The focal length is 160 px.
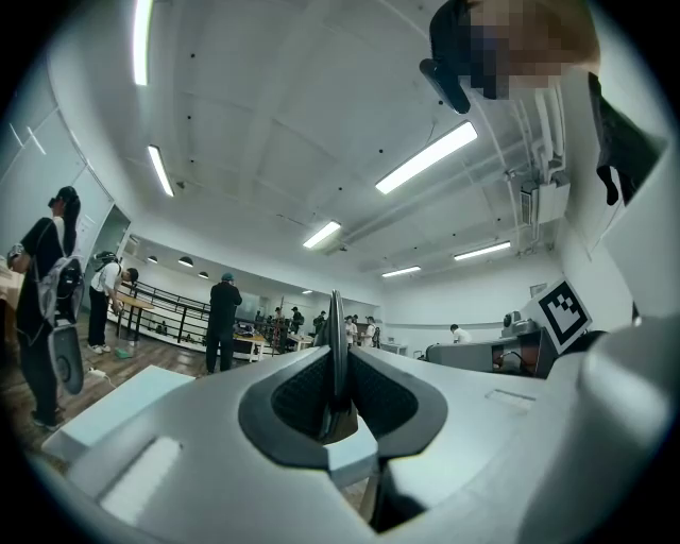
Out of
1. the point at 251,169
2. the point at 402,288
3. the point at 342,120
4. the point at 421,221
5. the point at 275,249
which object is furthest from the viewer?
the point at 402,288

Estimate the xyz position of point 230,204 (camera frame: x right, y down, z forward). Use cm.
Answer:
(-277.3, -164.3, 346.8)

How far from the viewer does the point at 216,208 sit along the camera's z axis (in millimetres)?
3357

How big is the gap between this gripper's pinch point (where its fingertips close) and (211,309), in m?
2.861

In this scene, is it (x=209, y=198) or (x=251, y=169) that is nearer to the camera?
(x=251, y=169)

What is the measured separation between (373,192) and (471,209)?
6.518ft

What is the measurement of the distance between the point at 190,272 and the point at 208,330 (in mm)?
6057

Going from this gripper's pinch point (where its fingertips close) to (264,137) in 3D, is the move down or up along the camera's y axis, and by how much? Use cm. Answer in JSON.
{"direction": "up", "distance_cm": 211.6}

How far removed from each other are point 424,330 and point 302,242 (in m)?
4.727

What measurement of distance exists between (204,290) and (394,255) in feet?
26.625

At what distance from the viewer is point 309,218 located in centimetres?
381.5

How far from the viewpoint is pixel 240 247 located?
3.640 metres

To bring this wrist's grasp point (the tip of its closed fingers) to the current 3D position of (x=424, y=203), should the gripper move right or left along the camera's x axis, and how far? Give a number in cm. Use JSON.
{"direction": "right", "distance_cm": 160.0}

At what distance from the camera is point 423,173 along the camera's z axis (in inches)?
86.47

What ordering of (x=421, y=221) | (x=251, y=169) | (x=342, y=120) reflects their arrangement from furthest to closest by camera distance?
(x=421, y=221) → (x=251, y=169) → (x=342, y=120)

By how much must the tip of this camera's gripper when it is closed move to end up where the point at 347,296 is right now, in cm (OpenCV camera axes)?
(30.4, 90.2, 521.8)

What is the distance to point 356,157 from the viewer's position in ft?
7.239

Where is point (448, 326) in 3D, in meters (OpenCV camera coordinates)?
(3.213, 1.697, 3.979)

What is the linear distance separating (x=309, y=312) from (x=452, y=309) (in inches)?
221.47

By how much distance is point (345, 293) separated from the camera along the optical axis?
5.304m

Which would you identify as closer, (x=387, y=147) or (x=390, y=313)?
(x=387, y=147)

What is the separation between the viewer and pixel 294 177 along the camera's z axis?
8.934 feet

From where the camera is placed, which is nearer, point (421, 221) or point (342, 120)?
point (342, 120)

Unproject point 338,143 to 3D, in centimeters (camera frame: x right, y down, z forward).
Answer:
(-0.4, -186.3, 202.9)

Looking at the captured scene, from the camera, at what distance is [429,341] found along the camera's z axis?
169.10 inches

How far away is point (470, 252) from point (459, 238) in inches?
24.46

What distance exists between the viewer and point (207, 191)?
118.94 inches
